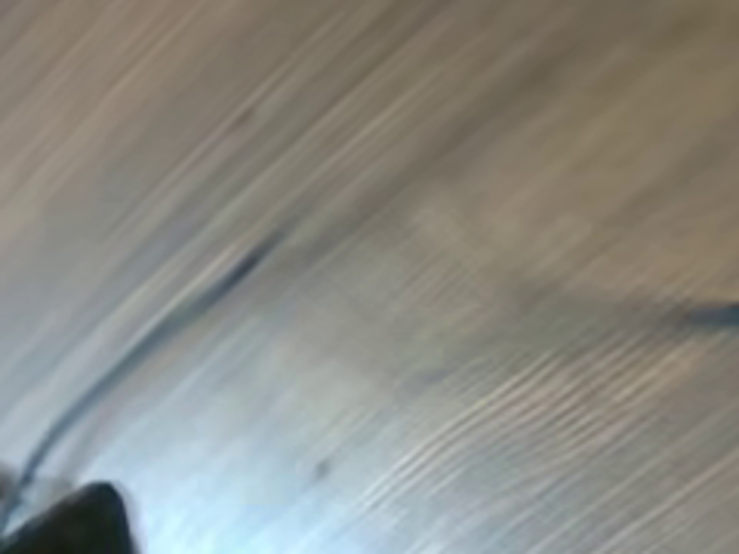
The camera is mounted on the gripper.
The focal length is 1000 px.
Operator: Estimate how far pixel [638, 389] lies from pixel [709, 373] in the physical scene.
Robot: about 2.3cm
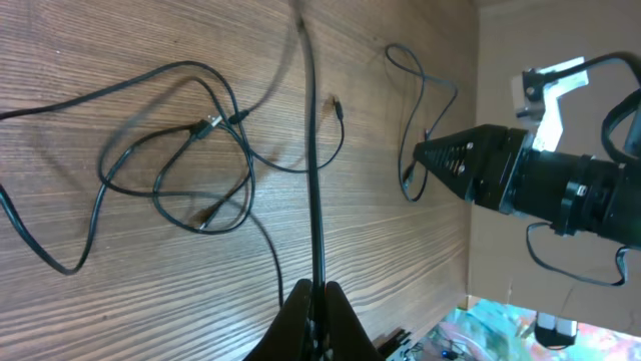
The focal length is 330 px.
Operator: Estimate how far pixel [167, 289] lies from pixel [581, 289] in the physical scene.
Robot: about 89.5cm
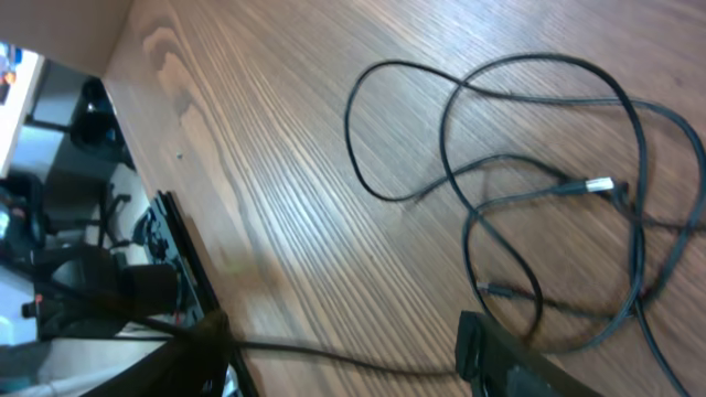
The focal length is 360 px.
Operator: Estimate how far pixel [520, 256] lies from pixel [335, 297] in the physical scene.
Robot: about 16.3cm
